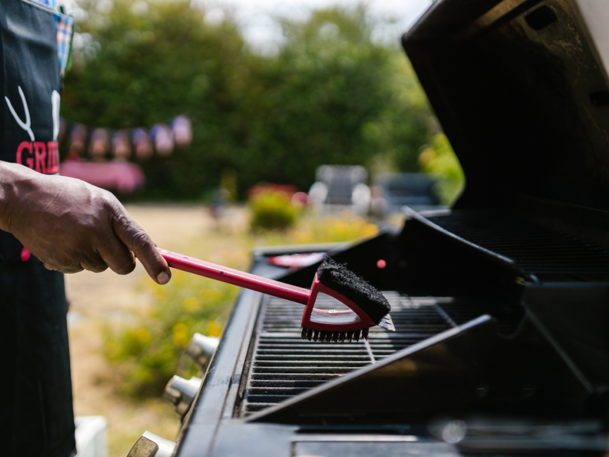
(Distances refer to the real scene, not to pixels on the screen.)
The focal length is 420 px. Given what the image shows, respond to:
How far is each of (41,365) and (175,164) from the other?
12.4 metres

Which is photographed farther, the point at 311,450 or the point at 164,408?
the point at 164,408

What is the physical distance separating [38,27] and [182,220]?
349 inches

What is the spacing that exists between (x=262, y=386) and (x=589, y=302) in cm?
68

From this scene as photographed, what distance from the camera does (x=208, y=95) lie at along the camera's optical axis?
1297 centimetres

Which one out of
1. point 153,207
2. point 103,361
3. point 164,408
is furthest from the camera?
point 153,207

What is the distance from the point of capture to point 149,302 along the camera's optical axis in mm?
4658

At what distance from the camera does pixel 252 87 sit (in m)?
13.0

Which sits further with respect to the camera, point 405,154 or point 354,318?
point 405,154

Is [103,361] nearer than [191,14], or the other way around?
[103,361]

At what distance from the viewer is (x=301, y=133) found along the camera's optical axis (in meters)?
12.7

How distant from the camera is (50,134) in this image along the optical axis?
1.29m

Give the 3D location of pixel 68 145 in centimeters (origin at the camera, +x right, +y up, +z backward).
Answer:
(-714, 250, -1254)

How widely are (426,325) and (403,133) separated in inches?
460

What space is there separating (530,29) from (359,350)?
3.30ft

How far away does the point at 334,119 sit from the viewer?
12794 millimetres

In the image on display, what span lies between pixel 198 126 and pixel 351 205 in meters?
5.85

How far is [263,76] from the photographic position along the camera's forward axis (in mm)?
13055

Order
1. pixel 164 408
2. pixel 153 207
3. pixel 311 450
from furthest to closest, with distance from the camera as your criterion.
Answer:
1. pixel 153 207
2. pixel 164 408
3. pixel 311 450

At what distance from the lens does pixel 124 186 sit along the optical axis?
40.2 feet

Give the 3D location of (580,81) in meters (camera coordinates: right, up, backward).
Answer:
(0.72, 0.38, -1.09)

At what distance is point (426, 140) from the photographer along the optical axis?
40.1 feet

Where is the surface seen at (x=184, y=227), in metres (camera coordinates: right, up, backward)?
(-2.60, 0.03, -9.02)
